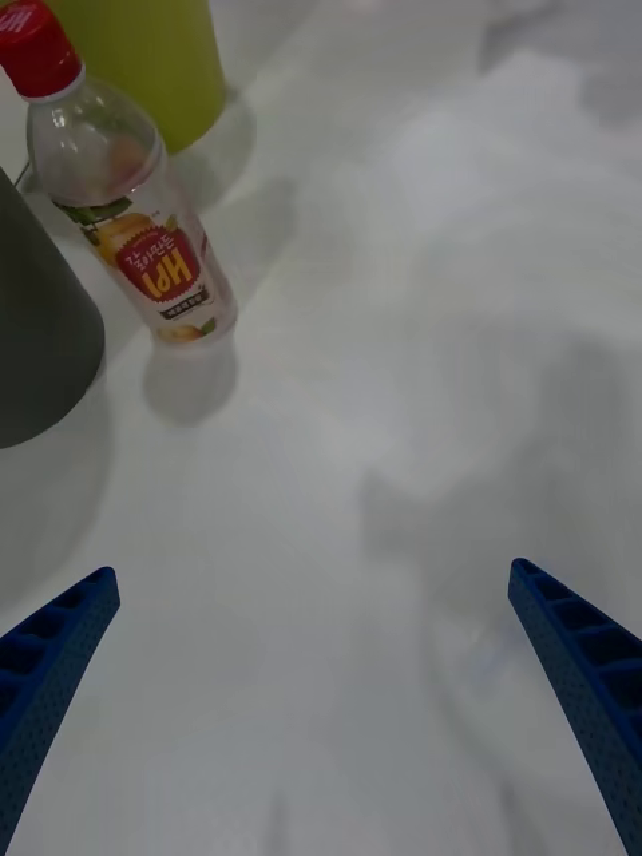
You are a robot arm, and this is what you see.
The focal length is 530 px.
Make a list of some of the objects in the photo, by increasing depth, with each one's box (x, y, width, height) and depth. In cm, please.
plastic bottle: [0, 0, 237, 344]; 24.6 cm
dark gray cup: [0, 170, 104, 278]; 34.2 cm
yellow-green cup: [47, 0, 178, 152]; 40.9 cm

